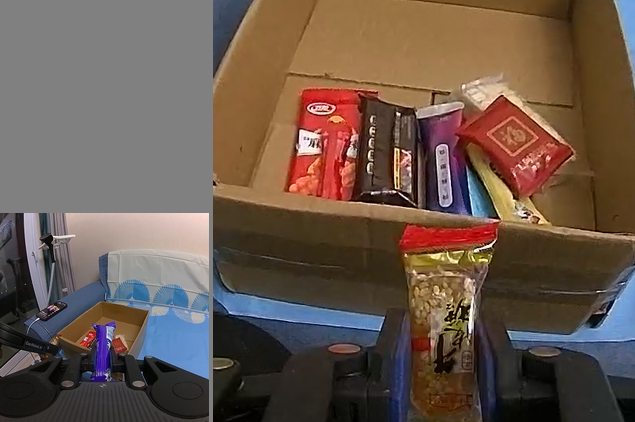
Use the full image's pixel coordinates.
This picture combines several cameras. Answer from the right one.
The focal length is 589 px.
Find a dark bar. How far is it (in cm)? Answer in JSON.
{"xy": [392, 149], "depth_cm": 44.2}
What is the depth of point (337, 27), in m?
0.555
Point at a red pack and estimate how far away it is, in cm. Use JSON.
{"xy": [322, 156], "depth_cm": 44.4}
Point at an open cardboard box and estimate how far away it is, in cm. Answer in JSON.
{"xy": [237, 96], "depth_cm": 40.2}
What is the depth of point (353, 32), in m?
0.552
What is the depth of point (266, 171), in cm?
43.9
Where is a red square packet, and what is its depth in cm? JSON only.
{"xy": [517, 140], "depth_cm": 42.2}
